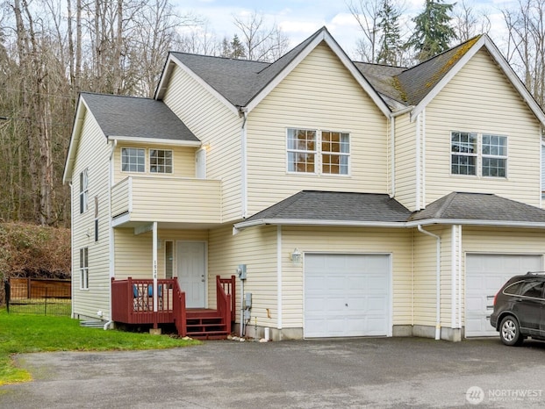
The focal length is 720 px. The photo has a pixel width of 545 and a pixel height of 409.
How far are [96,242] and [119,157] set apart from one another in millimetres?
3758

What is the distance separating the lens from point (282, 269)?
17594 mm

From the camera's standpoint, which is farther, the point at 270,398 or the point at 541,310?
the point at 541,310

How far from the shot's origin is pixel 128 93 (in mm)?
38849

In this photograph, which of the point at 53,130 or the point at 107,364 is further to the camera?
the point at 53,130

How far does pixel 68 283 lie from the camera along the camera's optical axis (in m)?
31.6

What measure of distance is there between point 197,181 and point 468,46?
8306 millimetres

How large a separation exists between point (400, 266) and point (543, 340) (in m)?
4.43

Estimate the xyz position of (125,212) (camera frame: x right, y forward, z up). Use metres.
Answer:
(-3.93, 19.27, -0.22)

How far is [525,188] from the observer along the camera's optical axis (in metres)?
20.4

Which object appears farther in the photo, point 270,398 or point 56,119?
point 56,119

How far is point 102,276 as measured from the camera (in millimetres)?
22722

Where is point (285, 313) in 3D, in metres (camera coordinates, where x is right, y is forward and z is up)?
(0.32, 17.64, -2.68)

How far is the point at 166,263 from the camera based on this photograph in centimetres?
2172

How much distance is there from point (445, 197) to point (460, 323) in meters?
3.56

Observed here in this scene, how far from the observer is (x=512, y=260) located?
18809mm

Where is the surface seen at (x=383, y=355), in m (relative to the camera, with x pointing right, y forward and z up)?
(2.29, 14.86, -3.12)

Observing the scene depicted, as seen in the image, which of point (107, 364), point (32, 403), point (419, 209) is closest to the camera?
point (32, 403)

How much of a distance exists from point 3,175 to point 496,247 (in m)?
30.2

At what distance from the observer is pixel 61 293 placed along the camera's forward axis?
31.4 m

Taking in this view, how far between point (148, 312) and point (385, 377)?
896 centimetres

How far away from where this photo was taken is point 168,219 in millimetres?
19158

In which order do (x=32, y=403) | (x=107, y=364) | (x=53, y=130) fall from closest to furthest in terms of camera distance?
1. (x=32, y=403)
2. (x=107, y=364)
3. (x=53, y=130)
